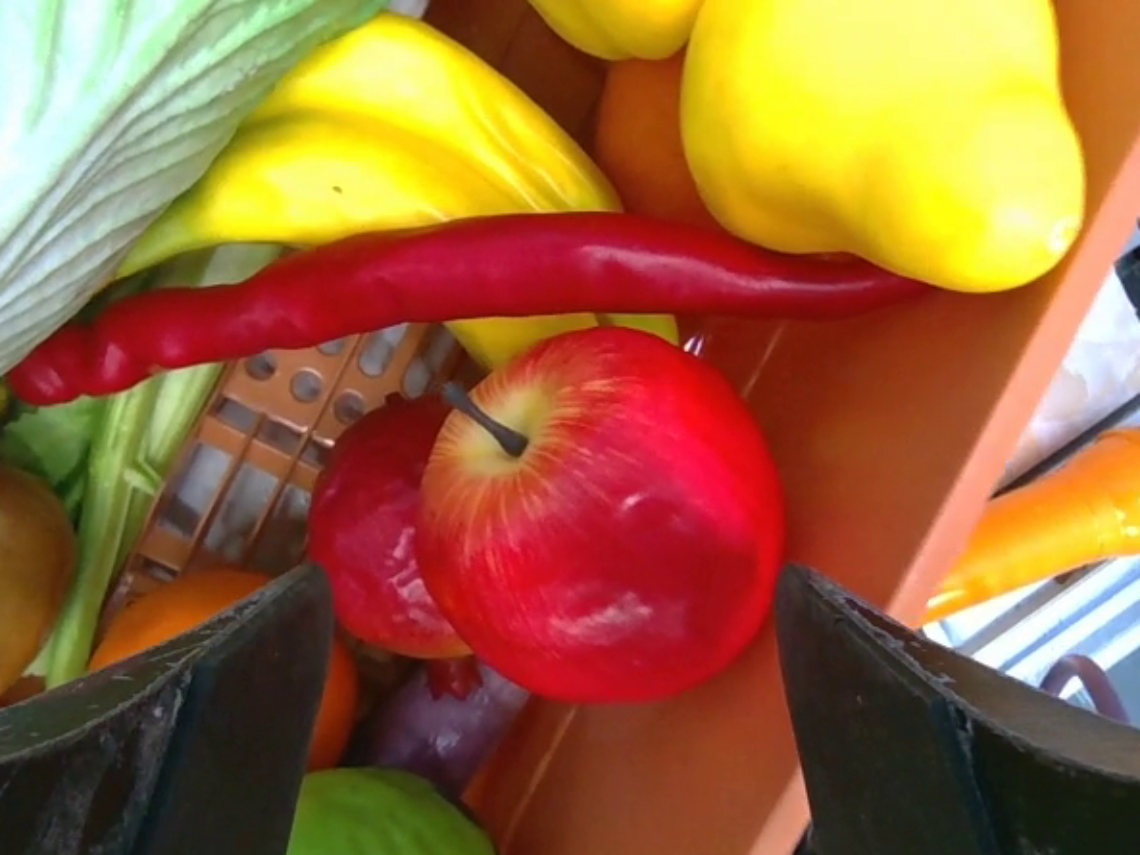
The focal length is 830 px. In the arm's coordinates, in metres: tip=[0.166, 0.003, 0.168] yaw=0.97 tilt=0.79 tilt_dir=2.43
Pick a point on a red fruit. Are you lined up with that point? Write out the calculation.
Red fruit: at (600, 538)
Spot straight below the gripper: (552, 580)
Gap right in the picture: about 0.008 m
Gap up in the picture: about 0.008 m
Picture right, in the arm's axes = (cos(yaw), sin(yaw)) = (cos(0.97), sin(0.97)) = (0.565, 0.825)
Picture up, in the arm's axes = (-sin(yaw), cos(yaw)) = (-0.825, 0.565)
Move = gap right * picture right + gap up * picture up = 0.008 * (0.565, 0.825) + 0.008 * (-0.825, 0.565) = (-0.002, 0.011) m
Target = tip + move = (0.166, 0.003) + (-0.002, 0.011) = (0.164, 0.014) m
Distance to move = sqrt((-0.002)^2 + 0.011^2) = 0.011 m
Lined up (within 0.02 m)? 0.011 < 0.02, so yes
